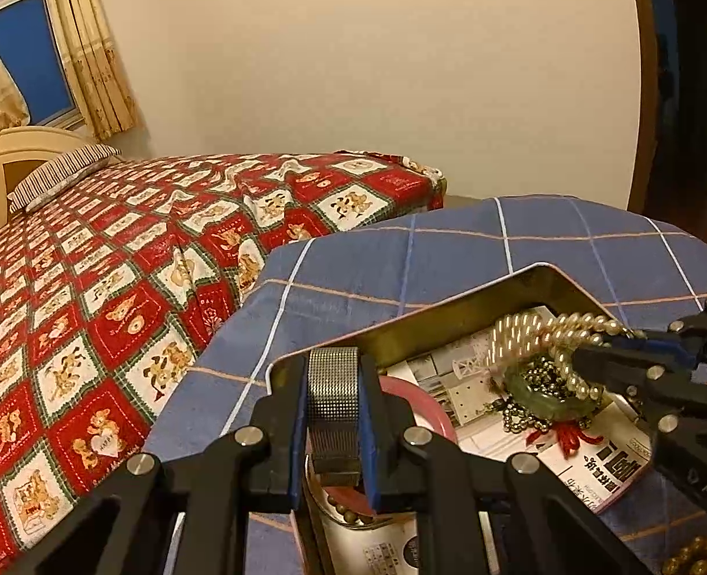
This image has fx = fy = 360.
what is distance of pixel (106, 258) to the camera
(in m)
0.457 meters
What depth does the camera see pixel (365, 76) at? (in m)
1.280 meters
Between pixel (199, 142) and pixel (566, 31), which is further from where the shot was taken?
Pixel (199, 142)
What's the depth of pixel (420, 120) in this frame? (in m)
1.292 meters
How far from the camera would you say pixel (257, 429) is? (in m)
0.080 meters
